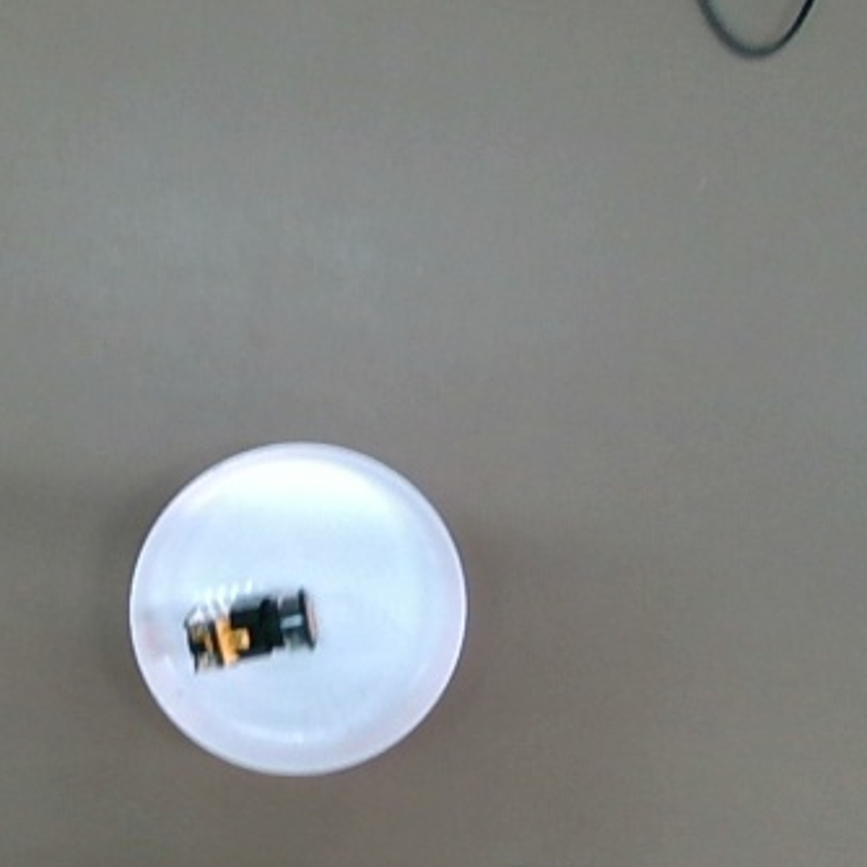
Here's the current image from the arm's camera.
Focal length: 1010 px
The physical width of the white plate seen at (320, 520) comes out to 18.6 centimeters.
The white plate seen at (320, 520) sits 56.1 centimeters from the camera.
